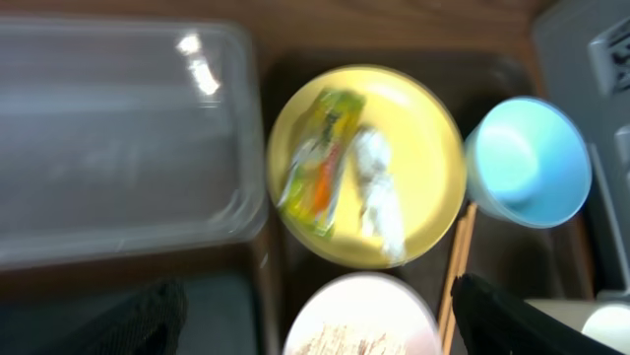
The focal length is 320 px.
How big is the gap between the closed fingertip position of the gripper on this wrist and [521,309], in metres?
0.053

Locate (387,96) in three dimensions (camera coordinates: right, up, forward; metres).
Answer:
(0.070, 0.082, 0.319)

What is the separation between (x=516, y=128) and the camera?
32.4cm

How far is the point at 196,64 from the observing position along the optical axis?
300 mm

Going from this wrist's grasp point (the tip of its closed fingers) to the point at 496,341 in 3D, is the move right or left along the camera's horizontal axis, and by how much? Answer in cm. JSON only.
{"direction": "right", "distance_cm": 4.2}

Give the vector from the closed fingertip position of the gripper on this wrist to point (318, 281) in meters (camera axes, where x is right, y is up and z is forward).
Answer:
(0.002, -0.057, 0.186)

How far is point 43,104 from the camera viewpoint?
10.57 inches

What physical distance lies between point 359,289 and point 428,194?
11.8cm

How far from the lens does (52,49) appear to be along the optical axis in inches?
10.93

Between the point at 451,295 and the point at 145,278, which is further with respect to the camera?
the point at 451,295

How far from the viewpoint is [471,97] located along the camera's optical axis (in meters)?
0.348

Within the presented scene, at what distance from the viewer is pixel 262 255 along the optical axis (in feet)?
0.910

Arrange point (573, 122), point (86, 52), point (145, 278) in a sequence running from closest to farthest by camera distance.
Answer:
point (145, 278) < point (86, 52) < point (573, 122)

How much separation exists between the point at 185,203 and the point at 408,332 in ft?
0.732

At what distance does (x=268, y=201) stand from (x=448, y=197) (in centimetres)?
17.1

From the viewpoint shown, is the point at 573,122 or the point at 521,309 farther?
the point at 573,122

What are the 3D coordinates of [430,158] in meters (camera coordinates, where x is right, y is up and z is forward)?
(0.114, 0.020, 0.321)

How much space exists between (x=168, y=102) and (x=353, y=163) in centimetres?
17.8

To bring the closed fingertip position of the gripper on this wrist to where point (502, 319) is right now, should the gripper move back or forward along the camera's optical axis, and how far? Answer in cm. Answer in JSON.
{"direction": "back", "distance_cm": 2.5}

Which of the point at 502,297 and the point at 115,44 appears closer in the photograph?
the point at 502,297

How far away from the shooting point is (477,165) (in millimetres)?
279

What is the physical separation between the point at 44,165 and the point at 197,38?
17.1 cm

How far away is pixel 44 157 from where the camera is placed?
0.855 feet

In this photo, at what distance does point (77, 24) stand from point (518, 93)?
17.88 inches

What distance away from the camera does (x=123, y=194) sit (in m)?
0.265

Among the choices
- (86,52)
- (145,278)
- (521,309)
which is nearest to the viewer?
(521,309)

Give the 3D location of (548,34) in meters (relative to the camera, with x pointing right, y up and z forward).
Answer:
(0.264, 0.164, 0.360)
